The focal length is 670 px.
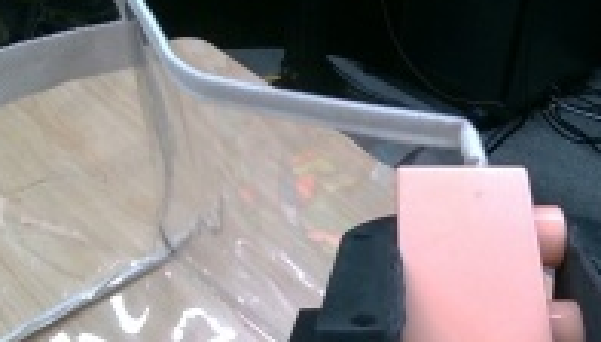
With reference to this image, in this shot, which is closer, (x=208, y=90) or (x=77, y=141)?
(x=208, y=90)

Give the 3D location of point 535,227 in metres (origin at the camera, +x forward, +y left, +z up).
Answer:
(0.096, -0.035, -0.008)

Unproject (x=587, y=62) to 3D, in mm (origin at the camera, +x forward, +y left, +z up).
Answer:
(1891, -851, 327)

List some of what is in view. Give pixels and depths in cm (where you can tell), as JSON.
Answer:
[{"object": "clear plastic pouch", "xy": [65, 53]}, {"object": "pink toy brick", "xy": [471, 300], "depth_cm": 8.7}]

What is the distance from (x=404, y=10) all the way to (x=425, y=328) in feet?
5.317

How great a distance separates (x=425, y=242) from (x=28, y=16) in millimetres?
279

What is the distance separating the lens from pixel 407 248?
0.094 m

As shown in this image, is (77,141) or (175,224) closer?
(175,224)

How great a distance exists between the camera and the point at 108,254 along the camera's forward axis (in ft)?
1.513

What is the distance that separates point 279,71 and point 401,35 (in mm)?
336

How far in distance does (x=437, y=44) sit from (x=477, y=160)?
1.520m

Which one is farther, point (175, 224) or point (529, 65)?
point (529, 65)

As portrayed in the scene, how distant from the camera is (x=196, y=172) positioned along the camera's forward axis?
484 mm

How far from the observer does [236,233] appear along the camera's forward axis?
47.7 centimetres

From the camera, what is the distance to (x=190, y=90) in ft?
0.789

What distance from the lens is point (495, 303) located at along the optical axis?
0.087 metres

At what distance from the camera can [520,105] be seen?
1.720 metres

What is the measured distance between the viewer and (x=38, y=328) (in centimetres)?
40.6
